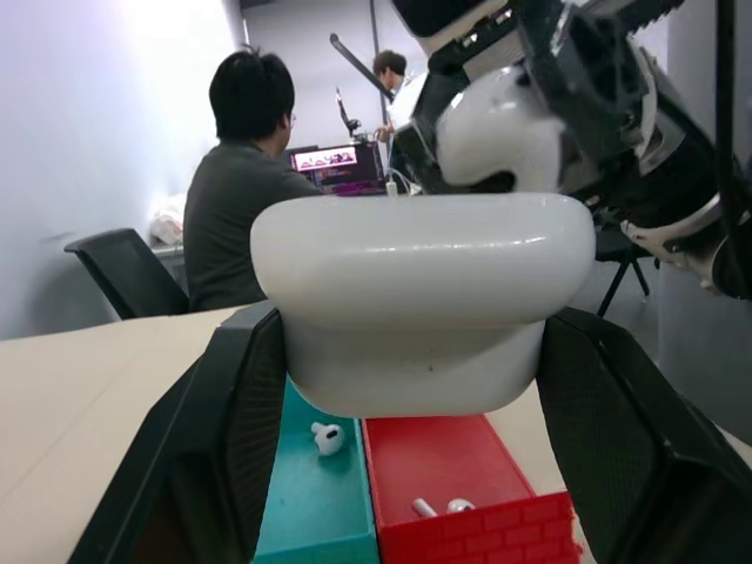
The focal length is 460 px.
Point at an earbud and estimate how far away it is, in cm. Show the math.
Pixel: (330, 435)
Opposite edges: (315, 442), (343, 432)
Size in pixels = sqrt((343 - 315)^2 + (442 - 432)^2) = 30 px
Actual size ≈ 2.0 cm
Depth = focal length * actual size / size in pixels = 460 * 2.0 / 30 = 30.7 cm
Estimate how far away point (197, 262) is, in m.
0.954
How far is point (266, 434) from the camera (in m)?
0.079
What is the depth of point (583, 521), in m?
0.074
